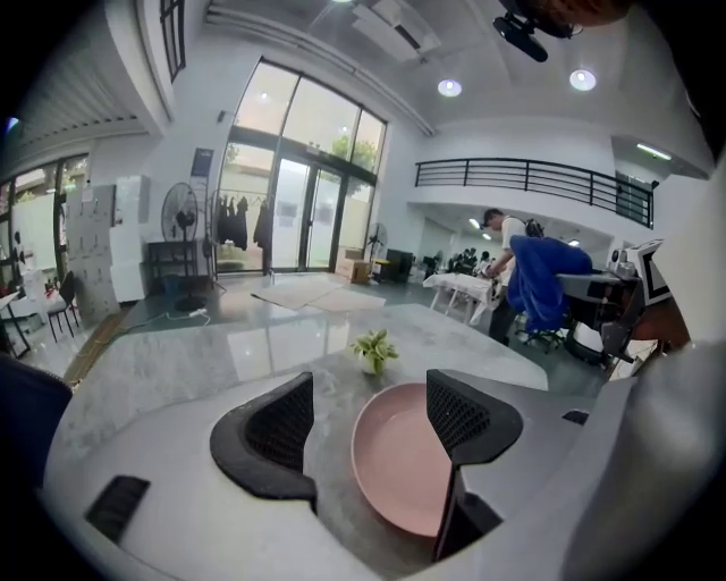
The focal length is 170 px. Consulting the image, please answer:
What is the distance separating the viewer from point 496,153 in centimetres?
289.4

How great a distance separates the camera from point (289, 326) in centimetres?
45.2

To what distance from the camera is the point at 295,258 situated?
3.458m

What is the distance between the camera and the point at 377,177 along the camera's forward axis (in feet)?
13.149

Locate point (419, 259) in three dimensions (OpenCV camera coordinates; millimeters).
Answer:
(1806, -1088, 6099)

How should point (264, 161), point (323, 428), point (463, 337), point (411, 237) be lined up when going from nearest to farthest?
point (323, 428)
point (463, 337)
point (264, 161)
point (411, 237)

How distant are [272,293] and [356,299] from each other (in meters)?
1.307

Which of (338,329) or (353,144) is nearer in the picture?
(338,329)

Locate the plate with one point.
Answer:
[401,454]

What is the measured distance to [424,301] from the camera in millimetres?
3293

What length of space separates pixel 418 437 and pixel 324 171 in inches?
163.46

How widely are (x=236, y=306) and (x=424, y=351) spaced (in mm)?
2205

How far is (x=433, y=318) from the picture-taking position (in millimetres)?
694

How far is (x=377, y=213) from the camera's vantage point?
4.157 metres

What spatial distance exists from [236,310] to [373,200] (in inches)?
154.80

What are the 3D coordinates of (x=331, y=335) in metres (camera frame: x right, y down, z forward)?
(-0.104, 0.128, 0.458)

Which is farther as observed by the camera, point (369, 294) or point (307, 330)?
point (369, 294)

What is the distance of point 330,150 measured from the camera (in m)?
3.030
